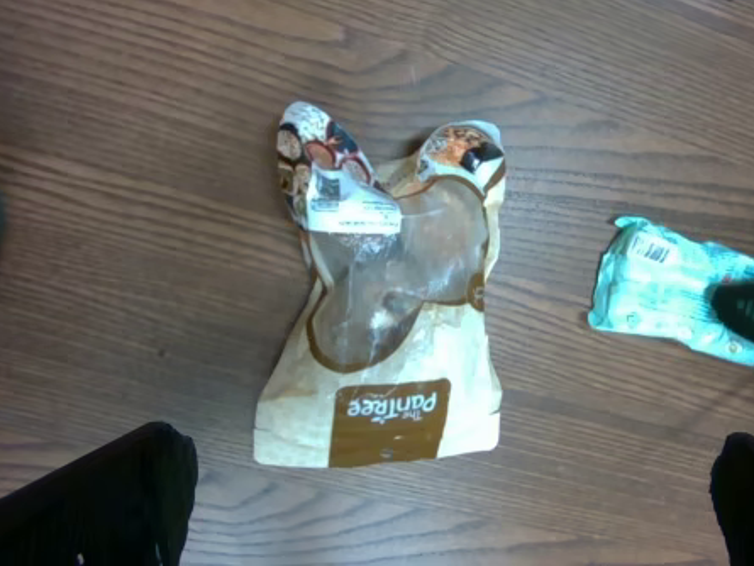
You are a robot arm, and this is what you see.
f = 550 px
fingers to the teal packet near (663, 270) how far 29.5 centimetres
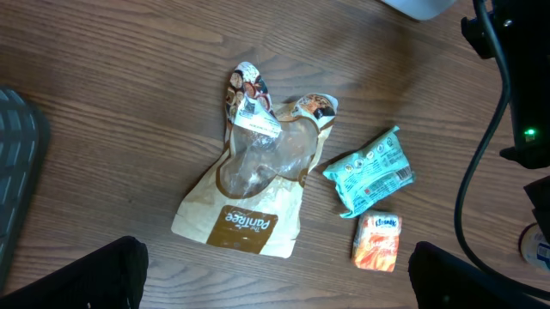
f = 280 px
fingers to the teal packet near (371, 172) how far 28.3 centimetres
